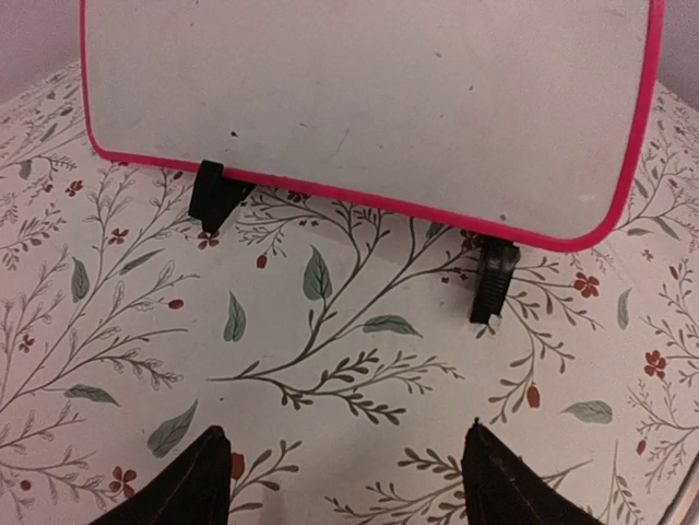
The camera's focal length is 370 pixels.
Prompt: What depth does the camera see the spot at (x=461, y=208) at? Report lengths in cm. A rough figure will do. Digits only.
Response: 16

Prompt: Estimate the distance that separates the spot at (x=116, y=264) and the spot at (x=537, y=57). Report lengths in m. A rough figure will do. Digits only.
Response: 0.23

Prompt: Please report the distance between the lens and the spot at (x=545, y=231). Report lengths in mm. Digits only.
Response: 145

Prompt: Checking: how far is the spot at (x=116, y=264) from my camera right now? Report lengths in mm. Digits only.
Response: 186

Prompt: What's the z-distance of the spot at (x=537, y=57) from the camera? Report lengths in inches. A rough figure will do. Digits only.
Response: 4

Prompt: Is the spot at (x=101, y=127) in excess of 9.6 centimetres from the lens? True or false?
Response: True.

